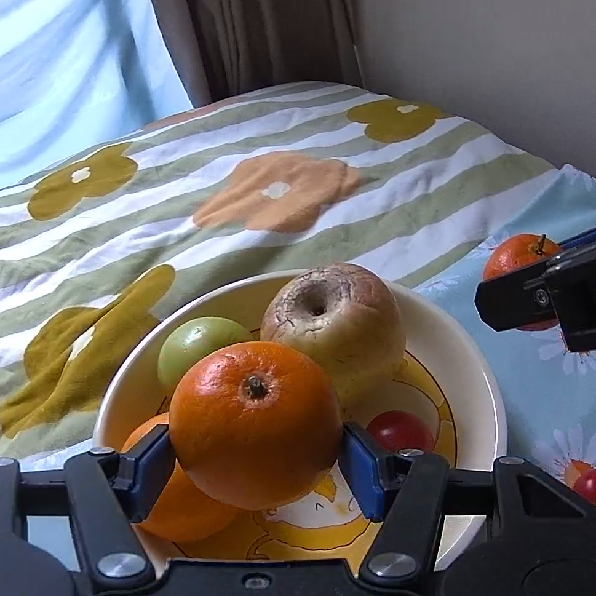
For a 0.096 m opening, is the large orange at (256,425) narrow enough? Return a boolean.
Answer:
True
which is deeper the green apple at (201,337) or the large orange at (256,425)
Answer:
The green apple
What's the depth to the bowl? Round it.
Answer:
0.23 m
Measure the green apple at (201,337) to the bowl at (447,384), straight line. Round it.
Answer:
0.13 m
